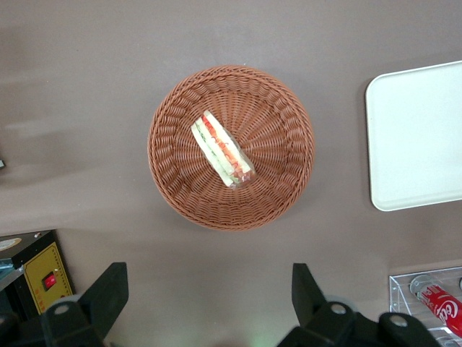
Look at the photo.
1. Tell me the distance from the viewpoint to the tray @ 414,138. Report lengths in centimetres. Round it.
54
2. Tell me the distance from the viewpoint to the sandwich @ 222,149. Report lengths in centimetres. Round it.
45
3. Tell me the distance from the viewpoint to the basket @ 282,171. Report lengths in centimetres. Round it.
54
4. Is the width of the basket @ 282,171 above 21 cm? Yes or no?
Yes
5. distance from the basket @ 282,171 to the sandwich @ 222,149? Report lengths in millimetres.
149
